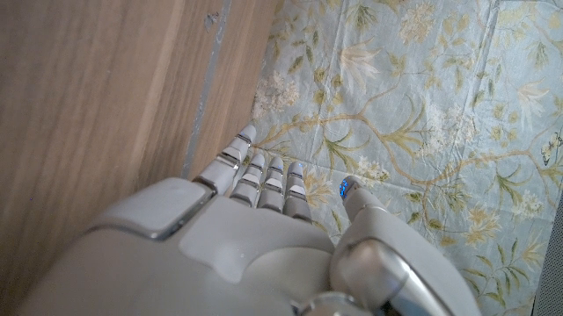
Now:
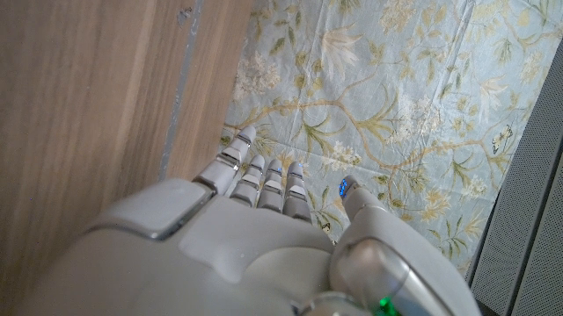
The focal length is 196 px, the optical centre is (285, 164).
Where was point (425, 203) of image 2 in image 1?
[468, 223]
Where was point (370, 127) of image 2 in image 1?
[397, 140]
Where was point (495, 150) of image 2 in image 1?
[546, 161]
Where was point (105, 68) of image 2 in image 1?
[128, 55]
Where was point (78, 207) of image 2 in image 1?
[86, 213]
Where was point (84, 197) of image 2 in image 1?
[95, 202]
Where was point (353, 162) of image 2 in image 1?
[380, 179]
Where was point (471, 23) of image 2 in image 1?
[498, 28]
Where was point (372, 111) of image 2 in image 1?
[398, 123]
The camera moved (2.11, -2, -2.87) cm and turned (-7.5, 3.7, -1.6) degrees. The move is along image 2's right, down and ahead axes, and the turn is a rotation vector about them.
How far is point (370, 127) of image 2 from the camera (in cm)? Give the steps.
In image 1: (397, 140)
Lens distortion: small
With the camera's turn undone = (397, 140) rotated by (7.5, -3.7, 1.6) degrees = (384, 118)
Shift in x = 384 - 370 = 14 px
Pixels from centre = 384 - 285 = 99 px
Depth = (focal length × move right - pixels from centre × move ahead) / shift = (196 × 2.11 - 99 × (-2.87)) / 14 = (413.56 - (-284.13)) / 14 = 697.69 / 14 = 49.8 cm
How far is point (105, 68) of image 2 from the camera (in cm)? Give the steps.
In image 1: (128, 55)
Lens distortion: small, but non-square pixels can throw off triangulation
Depth by eye ≈ 13.5 cm
